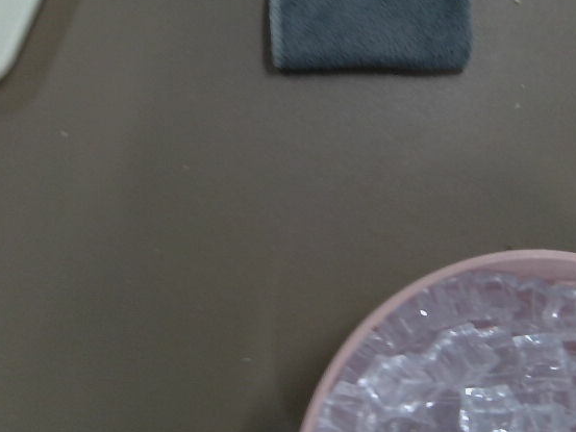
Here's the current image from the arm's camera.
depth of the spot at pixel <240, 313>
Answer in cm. about 29.1cm
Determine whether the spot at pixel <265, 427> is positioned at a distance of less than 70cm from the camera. yes
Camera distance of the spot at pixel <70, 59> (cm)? about 29.8cm
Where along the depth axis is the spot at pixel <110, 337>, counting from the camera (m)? about 0.289m
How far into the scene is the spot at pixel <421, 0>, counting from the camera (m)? about 0.297m
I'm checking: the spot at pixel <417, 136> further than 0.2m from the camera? yes
